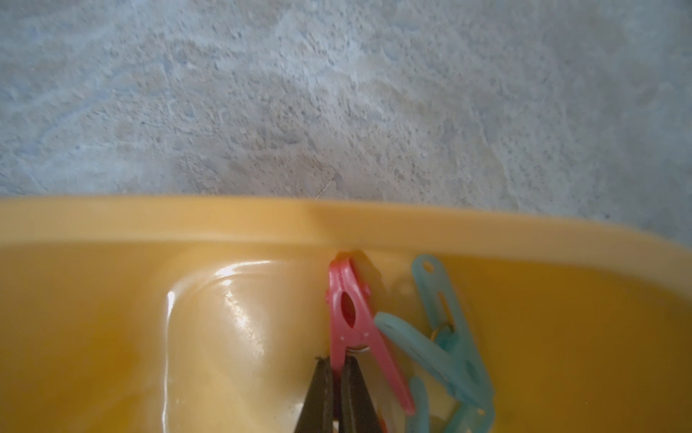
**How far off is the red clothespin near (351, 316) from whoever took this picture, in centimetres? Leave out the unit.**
8.9

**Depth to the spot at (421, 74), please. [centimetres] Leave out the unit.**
9.3

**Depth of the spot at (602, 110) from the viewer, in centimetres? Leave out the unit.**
9.4

